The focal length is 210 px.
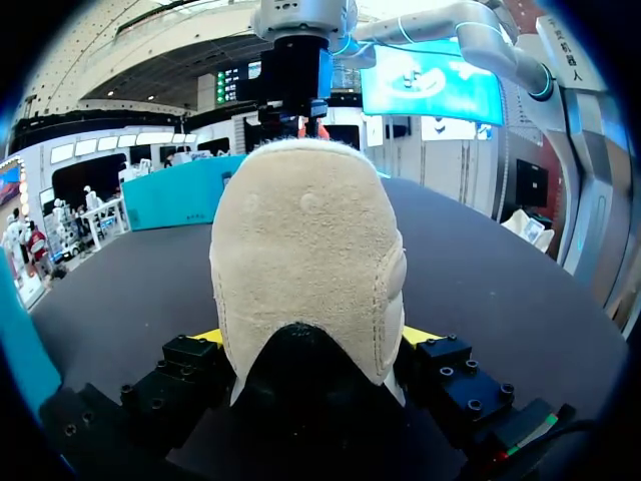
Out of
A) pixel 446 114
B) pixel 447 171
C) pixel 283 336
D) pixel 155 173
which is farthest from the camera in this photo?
pixel 447 171

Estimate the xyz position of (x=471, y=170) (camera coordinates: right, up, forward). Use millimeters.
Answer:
(2609, 1276, 2765)

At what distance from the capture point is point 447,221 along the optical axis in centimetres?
36.6

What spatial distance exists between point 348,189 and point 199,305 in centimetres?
18.3

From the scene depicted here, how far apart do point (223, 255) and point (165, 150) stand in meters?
7.464

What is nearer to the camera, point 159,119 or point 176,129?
point 159,119

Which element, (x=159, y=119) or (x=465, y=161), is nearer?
(x=465, y=161)

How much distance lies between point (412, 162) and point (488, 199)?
12.970 ft

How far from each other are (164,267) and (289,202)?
28.2cm

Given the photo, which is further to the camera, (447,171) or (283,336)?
(447,171)

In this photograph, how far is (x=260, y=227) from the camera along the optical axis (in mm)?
60

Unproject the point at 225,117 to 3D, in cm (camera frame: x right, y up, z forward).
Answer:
(-318.7, 440.4, 583.7)

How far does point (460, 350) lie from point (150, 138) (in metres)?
7.586

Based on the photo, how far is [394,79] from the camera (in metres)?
1.101

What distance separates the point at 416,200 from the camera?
52.3 centimetres

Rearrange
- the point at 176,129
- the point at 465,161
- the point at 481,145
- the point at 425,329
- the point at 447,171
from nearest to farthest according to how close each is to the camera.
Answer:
the point at 425,329 → the point at 481,145 → the point at 465,161 → the point at 447,171 → the point at 176,129

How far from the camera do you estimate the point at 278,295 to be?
0.060 metres

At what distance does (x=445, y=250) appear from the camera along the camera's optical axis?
25.8cm

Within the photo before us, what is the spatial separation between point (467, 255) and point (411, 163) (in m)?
5.717

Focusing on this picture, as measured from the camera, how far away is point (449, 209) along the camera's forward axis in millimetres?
447

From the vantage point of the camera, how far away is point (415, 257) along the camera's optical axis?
245 millimetres

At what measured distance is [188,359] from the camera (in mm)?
61

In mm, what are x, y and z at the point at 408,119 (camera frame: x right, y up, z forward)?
(2369, 3322, 4522)
